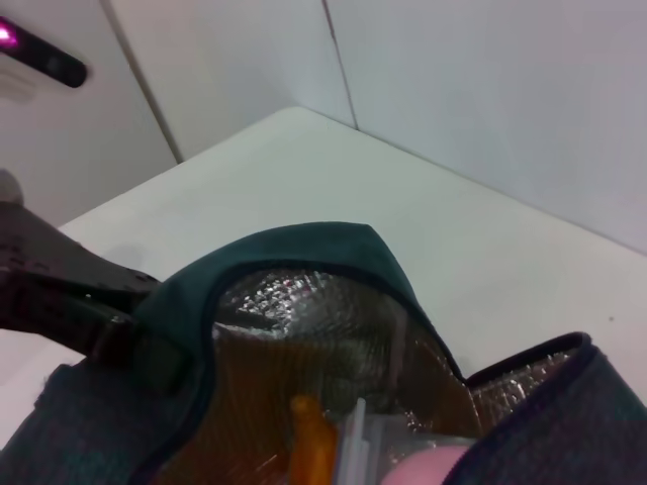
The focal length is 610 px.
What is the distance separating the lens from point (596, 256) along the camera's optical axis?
46.9 cm

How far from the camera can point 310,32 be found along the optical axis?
64.8 cm

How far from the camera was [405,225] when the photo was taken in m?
0.557

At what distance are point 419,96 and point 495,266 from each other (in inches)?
7.03

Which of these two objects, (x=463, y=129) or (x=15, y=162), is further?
(x=15, y=162)

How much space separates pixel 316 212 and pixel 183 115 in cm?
71.8

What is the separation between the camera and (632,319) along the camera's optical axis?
1.380 ft

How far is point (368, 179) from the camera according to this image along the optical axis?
63.2 centimetres

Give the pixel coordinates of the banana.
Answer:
[312, 445]

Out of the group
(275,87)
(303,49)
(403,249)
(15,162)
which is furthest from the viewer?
(15,162)

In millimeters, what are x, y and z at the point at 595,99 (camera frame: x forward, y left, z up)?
(413, -177, 97)

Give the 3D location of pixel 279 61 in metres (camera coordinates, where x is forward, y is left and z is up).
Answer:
(0.745, 0.062, 0.223)

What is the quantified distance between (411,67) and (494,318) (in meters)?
0.238

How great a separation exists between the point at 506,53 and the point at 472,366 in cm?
22.8

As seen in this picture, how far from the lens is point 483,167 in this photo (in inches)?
21.53

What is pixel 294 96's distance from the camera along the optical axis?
773 millimetres

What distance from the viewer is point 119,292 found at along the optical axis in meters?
0.272

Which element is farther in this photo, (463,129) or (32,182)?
(32,182)
